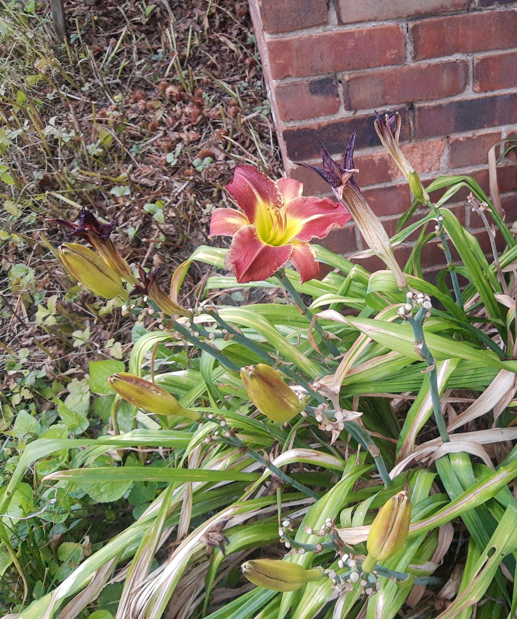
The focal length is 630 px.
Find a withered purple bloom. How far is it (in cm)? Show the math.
Pixel: (358, 205)
Opposite edges: (322, 145), (402, 287)
Size in the image = √((402 − 322)² + (287 − 145)²) = 163 px
Real size ≈ 12.8 cm
Depth = focal length × real size / size in the image = 630 × 12.8 / 163 = 49.5 cm
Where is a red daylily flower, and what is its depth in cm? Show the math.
Pixel: (273, 225)
Opposite edges: (211, 216), (341, 226)
Size in the image = √((341 − 211)² + (226 − 216)²) = 130 px
Real size ≈ 11.7 cm
Depth = focal length × real size / size in the image = 630 × 11.7 / 130 = 56.7 cm
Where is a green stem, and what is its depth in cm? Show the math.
Pixel: (433, 371)
Opposite edges: (418, 310), (445, 442)
Size in the image = √((445 − 418)² + (442 − 310)²) = 135 px
Real size ≈ 10.9 cm
Depth = focal length × real size / size in the image = 630 × 10.9 / 135 = 50.9 cm
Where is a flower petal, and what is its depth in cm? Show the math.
Pixel: (315, 216)
Opposite edges: (287, 218), (350, 214)
Size in the image = √((350 − 287)² + (218 − 214)²) = 63 px
Real size ≈ 5.5 cm
Depth = focal length × real size / size in the image = 630 × 5.5 / 63 = 55.0 cm
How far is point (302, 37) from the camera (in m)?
0.83
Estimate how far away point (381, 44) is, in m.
0.85
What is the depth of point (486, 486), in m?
0.58
